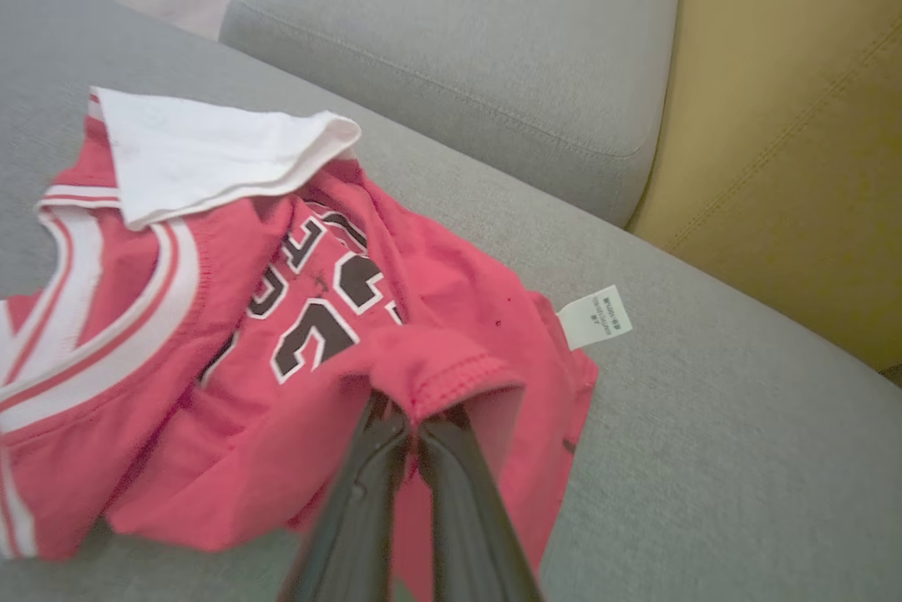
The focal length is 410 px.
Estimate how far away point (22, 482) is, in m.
0.14
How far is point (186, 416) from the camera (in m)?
0.16
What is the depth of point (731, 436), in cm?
23.7
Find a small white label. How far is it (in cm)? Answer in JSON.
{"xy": [595, 318], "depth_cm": 20.5}
